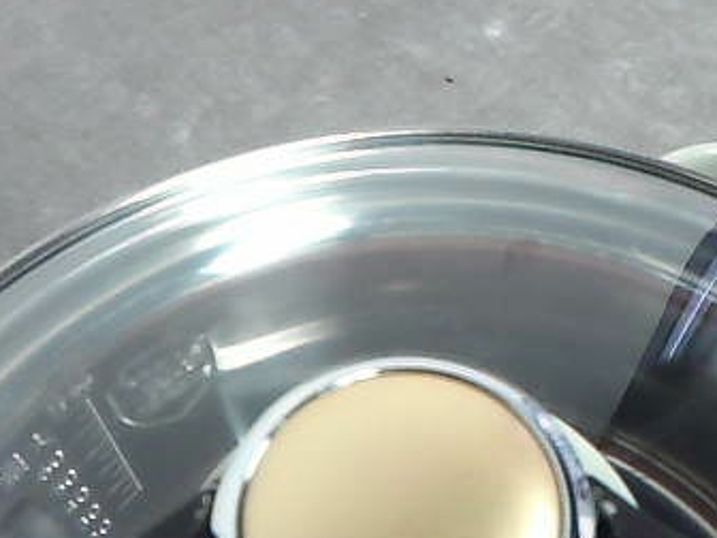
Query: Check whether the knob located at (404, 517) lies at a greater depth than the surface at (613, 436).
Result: no
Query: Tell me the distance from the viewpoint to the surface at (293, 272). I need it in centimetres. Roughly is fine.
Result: 22
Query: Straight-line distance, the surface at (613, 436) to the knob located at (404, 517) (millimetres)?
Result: 139
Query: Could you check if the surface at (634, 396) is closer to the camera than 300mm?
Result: yes
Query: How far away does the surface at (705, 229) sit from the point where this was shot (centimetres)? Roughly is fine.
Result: 22
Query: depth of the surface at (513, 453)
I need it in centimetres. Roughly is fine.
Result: 10
